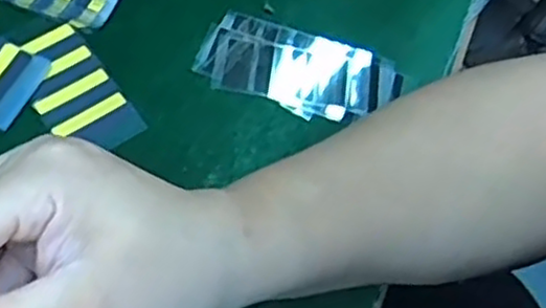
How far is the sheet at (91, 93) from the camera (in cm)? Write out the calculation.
Edge pixels: (32, 38), (113, 148)
True size ≈ 6.9 cm
Size in pixels = √((113 − 32)² + (148 − 38)²) = 137 px
Focal length ≈ 760 px
Depth = focal length × true size / size in pixels = 760 × 6.9 / 137 = 38.3 cm
